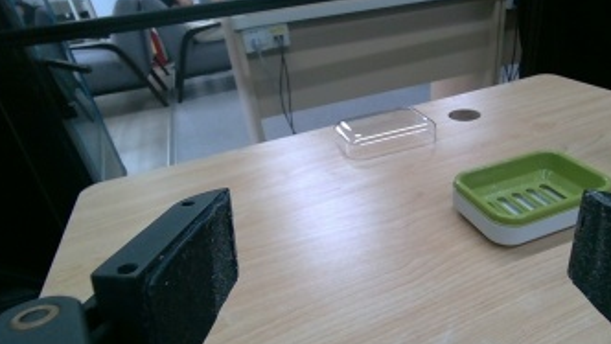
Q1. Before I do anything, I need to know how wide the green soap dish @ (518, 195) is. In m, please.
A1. 0.136

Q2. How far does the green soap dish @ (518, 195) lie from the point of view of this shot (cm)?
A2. 40.2

